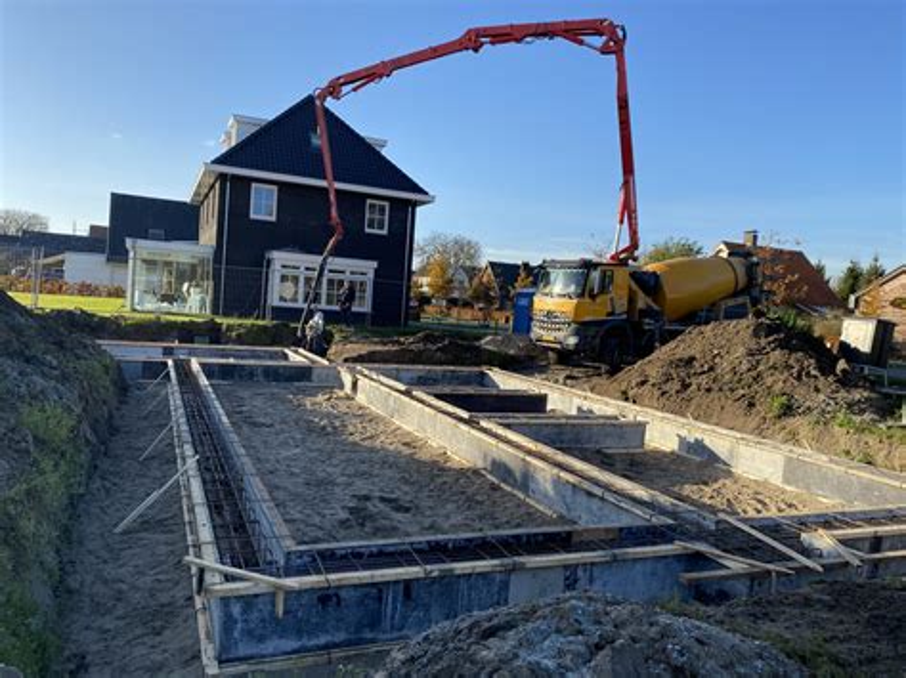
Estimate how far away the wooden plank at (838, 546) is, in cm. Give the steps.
Edges: (817, 529), (862, 566)
True size ≈ 40.7 cm
Apparent size = √((862 - 817)² + (566 - 529)²) = 58 px
Focal length ≈ 720 px
Depth = focal length · true size / apparent size = 720 · 40.7 / 58 = 505.2 cm
